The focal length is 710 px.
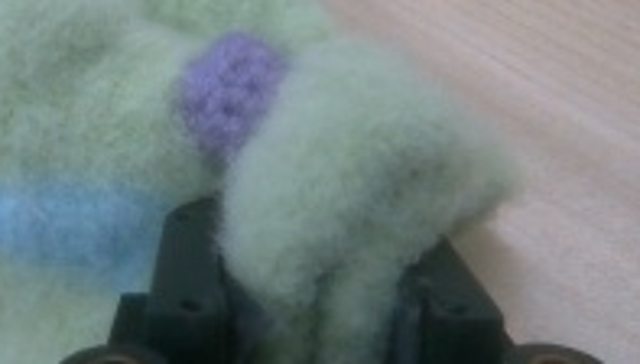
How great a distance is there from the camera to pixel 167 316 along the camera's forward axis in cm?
6.8

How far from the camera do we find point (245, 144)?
0.08 metres

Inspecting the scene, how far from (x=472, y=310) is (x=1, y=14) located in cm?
6.3

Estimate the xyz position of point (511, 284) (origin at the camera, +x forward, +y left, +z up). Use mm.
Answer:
(118, -30, -17)

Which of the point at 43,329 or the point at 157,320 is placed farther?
the point at 43,329

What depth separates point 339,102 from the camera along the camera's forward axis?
78 millimetres

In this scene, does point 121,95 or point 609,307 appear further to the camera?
point 609,307

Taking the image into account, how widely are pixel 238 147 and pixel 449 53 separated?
6.9 cm

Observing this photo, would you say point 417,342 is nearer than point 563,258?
Yes

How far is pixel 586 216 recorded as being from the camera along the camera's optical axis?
0.395 ft

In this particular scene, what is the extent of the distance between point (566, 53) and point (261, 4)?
0.06 meters

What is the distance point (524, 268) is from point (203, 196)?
0.06 meters

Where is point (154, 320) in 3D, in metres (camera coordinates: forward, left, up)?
(0.068, 0.016, -0.014)

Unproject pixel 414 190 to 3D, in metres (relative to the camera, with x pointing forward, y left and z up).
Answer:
(0.082, -0.010, -0.001)

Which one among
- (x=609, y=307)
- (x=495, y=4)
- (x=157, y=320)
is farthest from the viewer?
(x=495, y=4)

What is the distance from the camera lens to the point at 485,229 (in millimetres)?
123

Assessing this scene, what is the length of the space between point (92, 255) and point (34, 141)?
0.02 meters

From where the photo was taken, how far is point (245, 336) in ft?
0.26

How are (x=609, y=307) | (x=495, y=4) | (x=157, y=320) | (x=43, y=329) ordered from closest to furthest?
(x=157, y=320) → (x=43, y=329) → (x=609, y=307) → (x=495, y=4)

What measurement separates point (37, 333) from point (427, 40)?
0.09 meters

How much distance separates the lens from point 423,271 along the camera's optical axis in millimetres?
81

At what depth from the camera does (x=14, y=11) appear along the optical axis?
0.08 meters

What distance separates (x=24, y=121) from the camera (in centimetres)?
8.3
